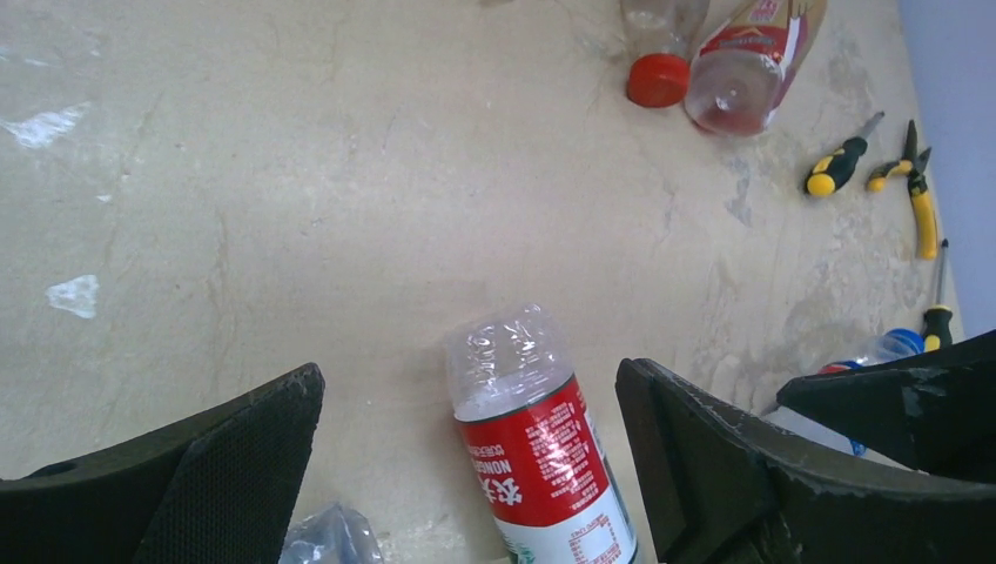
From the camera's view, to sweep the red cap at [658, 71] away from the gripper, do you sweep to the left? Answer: No
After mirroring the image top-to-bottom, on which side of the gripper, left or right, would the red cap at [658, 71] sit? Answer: Right
